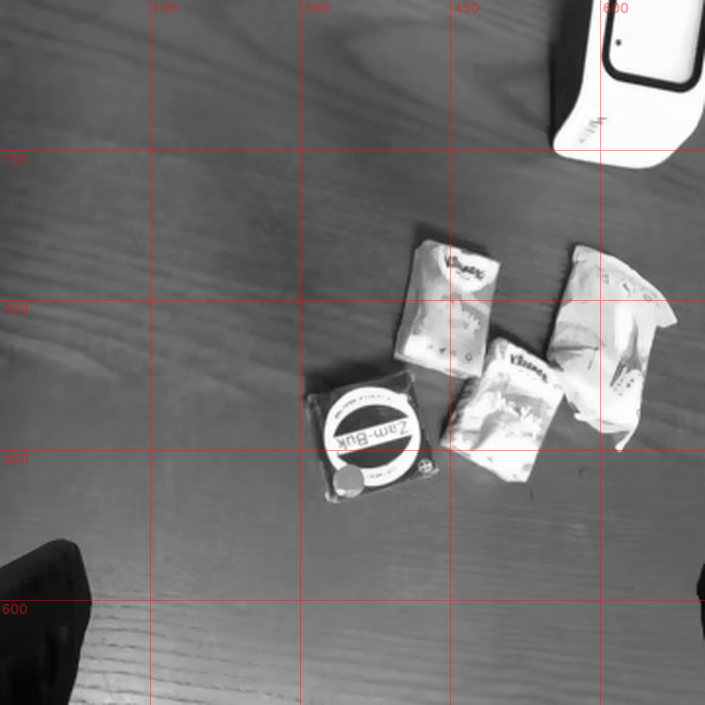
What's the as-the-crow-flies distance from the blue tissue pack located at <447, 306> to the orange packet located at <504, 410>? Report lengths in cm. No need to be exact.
7cm

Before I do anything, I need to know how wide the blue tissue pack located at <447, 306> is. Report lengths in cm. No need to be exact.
5cm

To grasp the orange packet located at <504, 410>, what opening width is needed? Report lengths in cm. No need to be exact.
5cm

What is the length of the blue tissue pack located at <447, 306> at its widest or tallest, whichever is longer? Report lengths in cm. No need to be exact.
8cm

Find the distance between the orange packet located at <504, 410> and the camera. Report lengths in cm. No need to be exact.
37cm

